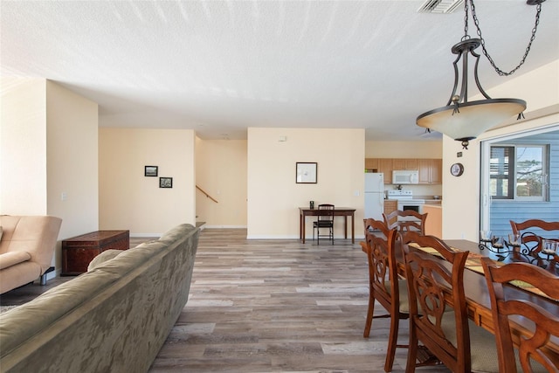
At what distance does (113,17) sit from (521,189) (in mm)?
5905

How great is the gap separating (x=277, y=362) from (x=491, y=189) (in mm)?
4348

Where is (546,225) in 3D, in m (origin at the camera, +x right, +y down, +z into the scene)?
(2.32, 0.34, 2.14)

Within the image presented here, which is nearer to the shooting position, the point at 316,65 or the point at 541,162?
the point at 316,65

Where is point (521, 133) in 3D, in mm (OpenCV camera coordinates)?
(3405, -748, 3459)

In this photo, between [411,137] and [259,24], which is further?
[411,137]

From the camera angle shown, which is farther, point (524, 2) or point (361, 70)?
point (361, 70)

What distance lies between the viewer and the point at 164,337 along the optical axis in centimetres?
192

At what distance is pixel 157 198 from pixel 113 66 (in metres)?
3.80

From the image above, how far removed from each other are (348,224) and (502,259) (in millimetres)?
4168

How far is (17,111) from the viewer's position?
123 inches

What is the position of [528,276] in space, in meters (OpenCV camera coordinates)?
(0.81, 0.29, 0.80)

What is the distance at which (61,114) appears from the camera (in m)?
3.43

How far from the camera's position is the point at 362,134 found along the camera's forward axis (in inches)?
232

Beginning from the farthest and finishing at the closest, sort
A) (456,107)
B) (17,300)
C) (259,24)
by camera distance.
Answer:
(17,300)
(259,24)
(456,107)

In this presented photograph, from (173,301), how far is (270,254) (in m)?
2.66

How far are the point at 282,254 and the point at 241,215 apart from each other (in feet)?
10.2

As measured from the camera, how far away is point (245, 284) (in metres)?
3.20

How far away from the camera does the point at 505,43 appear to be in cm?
235

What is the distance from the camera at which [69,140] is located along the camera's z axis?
355cm

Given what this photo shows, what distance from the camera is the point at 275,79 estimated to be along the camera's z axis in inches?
123

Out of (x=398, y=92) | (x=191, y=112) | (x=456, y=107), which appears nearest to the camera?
(x=456, y=107)

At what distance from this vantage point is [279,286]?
315 cm
